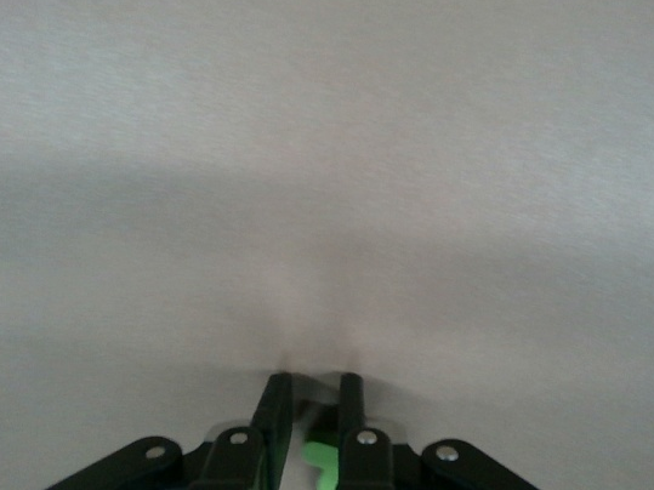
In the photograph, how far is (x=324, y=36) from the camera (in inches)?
5.72

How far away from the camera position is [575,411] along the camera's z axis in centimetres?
15.3

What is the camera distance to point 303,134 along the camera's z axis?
0.15m

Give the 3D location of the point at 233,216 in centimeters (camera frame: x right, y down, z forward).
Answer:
(-3.0, -0.9, 15.4)

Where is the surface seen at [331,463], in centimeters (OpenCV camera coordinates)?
(0.2, 7.1, 15.1)

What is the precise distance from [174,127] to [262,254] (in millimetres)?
49

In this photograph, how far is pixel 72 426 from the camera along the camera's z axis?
166 mm

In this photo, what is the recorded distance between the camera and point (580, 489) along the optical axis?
156 mm

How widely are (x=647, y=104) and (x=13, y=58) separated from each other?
0.657 ft

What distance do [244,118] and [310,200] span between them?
1.31 inches

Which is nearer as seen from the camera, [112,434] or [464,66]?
[464,66]

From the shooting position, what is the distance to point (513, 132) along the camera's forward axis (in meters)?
0.14

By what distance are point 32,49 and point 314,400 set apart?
5.76 inches

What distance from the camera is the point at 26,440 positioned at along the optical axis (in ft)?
0.55

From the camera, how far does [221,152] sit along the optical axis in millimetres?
152

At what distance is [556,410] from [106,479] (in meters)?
0.13

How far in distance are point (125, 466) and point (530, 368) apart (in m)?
0.12

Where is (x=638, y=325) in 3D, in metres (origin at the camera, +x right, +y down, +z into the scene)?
(0.102, 0.026, 0.149)

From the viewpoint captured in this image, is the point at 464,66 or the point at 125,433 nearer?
the point at 464,66

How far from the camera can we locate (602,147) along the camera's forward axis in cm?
14.3
